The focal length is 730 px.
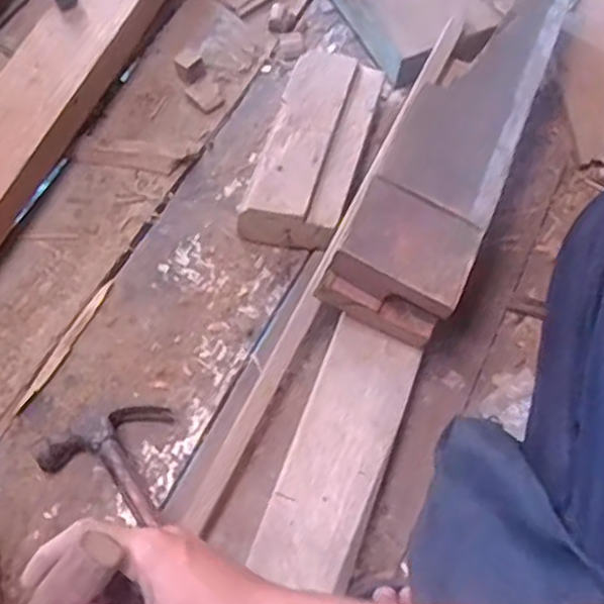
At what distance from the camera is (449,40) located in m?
0.87

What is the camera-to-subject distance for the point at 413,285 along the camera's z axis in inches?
25.20

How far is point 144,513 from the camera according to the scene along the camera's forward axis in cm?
62.4

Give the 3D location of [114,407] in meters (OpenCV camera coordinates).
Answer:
(-0.184, 0.104, 0.707)

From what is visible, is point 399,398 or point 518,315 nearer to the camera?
point 399,398

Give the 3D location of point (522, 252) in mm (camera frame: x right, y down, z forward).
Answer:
(242, -55, 821)

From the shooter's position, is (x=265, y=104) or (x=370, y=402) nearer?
(x=370, y=402)

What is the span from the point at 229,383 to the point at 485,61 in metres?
0.41

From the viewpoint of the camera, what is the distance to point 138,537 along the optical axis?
1.323ft

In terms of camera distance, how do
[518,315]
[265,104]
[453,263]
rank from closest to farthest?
1. [453,263]
2. [518,315]
3. [265,104]

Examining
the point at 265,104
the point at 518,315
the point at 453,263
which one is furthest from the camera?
the point at 265,104

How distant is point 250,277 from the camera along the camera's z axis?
78.1cm

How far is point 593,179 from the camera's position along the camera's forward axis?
0.86 metres

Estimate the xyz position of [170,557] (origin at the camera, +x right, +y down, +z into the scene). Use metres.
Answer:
(-0.072, 0.139, 0.397)

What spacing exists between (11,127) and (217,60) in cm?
28.6

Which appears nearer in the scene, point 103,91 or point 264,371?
point 264,371

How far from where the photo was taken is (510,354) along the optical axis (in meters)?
0.77

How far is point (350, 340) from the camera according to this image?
27.79 inches

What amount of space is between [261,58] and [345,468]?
545 mm

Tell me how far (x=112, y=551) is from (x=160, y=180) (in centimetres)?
52.2

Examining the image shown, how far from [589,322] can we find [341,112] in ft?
1.56

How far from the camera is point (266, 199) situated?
29.83 inches

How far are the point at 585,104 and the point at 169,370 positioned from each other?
1.918ft
